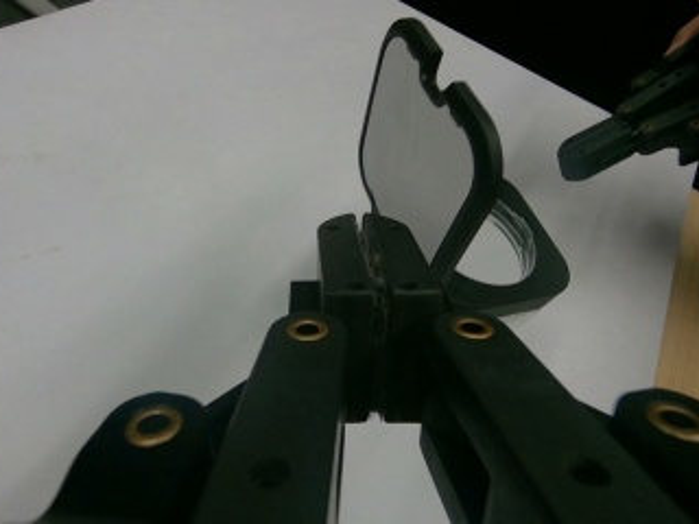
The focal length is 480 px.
(1) Find the distance between the spot at pixel (x=114, y=346) and the camera.
Solution: Roughly 22.1 centimetres.
(2) How far into the scene is the spot at pixel (x=254, y=300), counting from the camera?
Solution: Roughly 25.9 centimetres.
(3) How far is the spot at pixel (x=324, y=143) to the spot at pixel (x=250, y=236)?
Solution: Roughly 11.3 centimetres.
(4) Q: distance between the spot at pixel (x=254, y=33) and the spot at pixel (x=199, y=304)?
Solution: Roughly 29.3 centimetres.
(5) How far from the camera would you say the spot at pixel (x=324, y=143) is?
Solution: Roughly 35.8 centimetres.
(6) Estimate the camera's range to the spot at pixel (x=250, y=236).
Solution: Roughly 28.4 centimetres.
